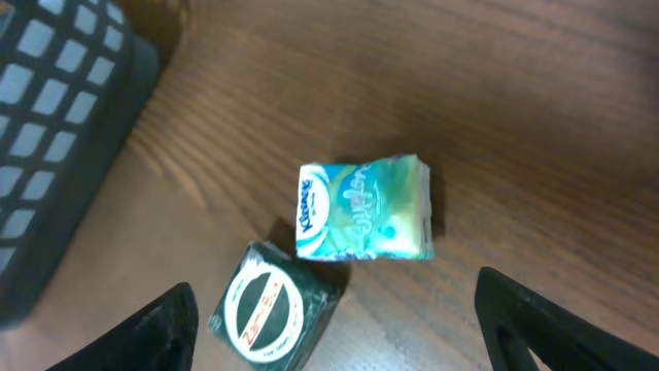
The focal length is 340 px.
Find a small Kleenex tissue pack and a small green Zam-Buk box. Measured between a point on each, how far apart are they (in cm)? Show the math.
Small Kleenex tissue pack: at (365, 211), depth ≈ 17.4 cm
Small green Zam-Buk box: at (278, 303), depth ≈ 19.6 cm
Difference across the image ≈ 7.4 cm
Depth difference = 19.6 - 17.4 = 2.2 cm
Straight-line distance = sqrt(difference across the image^2 + depth difference^2) = sqrt(7.4^2 + 2.2^2) = 7.7 cm
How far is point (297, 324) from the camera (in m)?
0.188
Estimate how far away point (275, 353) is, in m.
0.189
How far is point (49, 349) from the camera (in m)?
0.304
